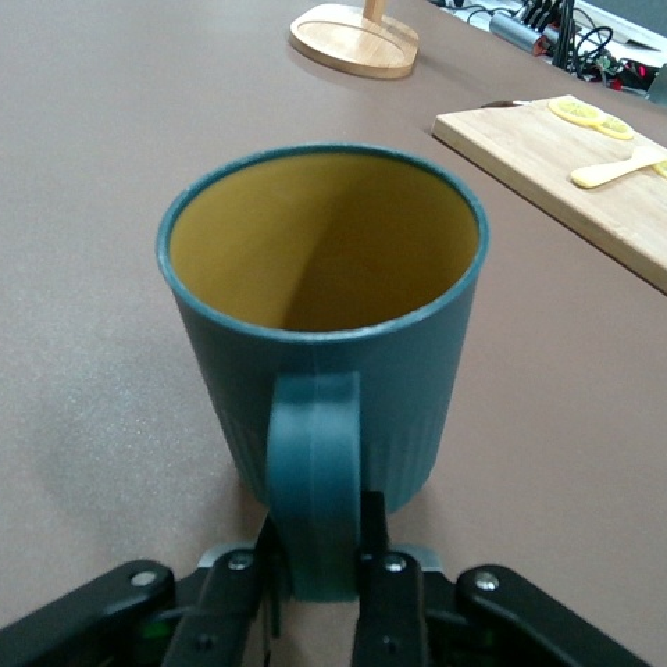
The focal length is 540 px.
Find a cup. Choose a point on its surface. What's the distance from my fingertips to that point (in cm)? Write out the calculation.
Where the fingertips would meet: pixel (328, 543), depth ≈ 16.4 cm
Cup: pixel (320, 263), depth ≈ 17.7 cm
Ahead = object depth - fingertip depth = 17.7 - 16.4 = 1.3 cm
Right of the fingertips ≈ -0.4 cm
Down from the fingertips ≈ -8.7 cm
Total distance = √(ahead² + right² + down²) = √(1.3² + (-0.4)² + (-8.7)²) = 8.8 cm
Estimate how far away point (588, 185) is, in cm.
42.6
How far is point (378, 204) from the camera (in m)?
0.16
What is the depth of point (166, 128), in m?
0.37
